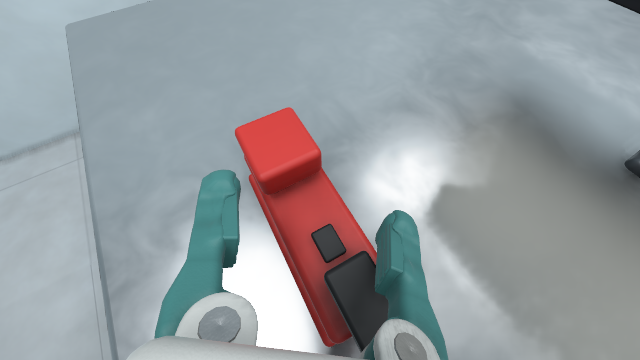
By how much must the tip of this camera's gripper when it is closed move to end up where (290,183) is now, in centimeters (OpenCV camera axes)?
(-1.8, -1.2, 4.9)

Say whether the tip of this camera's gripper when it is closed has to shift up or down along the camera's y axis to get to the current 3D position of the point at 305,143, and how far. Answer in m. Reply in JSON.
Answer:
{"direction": "up", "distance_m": 0.039}

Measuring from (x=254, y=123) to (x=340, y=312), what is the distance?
0.13 m

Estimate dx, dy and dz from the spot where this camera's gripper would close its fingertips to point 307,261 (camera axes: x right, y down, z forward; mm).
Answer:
(-4, 38, 29)

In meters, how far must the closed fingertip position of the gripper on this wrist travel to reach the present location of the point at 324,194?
0.05

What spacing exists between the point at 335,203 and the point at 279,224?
0.04 metres

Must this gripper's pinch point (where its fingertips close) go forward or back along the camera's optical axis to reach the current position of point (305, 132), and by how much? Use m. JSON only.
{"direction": "forward", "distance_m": 0.045}

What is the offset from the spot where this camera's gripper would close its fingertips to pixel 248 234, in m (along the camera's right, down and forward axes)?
(-0.066, 0.038, 0.107)

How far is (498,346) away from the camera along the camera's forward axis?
7.24 inches

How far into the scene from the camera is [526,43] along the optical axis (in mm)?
363

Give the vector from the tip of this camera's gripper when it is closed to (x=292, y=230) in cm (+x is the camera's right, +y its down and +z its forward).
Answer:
(-1.5, 2.0, 3.9)

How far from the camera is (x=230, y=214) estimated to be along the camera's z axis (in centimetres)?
8.9

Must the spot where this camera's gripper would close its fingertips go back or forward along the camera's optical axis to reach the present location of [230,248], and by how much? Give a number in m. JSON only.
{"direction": "back", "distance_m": 0.039}

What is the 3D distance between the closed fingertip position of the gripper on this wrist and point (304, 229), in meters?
0.04

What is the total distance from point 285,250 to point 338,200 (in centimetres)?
6.3

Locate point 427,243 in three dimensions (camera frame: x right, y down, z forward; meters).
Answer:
(0.101, 0.060, 0.222)

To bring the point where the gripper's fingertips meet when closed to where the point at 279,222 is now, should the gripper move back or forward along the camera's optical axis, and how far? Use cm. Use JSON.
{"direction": "forward", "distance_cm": 4.2}

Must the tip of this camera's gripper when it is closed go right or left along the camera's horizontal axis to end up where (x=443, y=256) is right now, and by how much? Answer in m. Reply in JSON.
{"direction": "right", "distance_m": 0.116}

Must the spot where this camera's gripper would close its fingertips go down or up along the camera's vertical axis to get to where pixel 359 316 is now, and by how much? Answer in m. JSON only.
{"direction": "down", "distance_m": 0.052}

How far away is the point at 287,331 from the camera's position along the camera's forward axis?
19.1cm
